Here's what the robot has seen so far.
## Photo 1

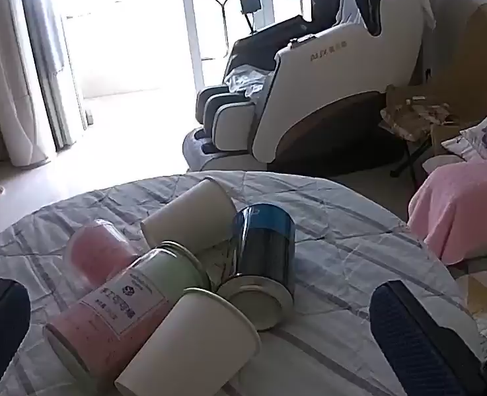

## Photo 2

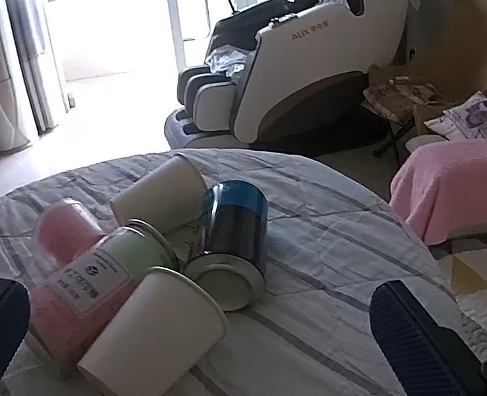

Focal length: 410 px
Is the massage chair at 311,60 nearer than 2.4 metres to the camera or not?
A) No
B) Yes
B
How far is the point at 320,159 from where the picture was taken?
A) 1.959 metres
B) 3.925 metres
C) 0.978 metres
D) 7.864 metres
A
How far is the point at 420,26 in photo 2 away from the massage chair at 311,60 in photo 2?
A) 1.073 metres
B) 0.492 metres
A
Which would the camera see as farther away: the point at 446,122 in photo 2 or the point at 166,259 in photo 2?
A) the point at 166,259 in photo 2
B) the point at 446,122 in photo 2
B
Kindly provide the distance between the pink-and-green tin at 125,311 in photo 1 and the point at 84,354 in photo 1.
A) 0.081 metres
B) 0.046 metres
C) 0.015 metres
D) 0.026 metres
B
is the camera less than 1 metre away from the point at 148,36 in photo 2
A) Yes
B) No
B
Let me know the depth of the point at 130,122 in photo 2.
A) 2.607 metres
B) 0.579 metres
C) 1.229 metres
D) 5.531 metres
A
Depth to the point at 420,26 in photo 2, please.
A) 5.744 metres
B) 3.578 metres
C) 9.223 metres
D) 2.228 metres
D
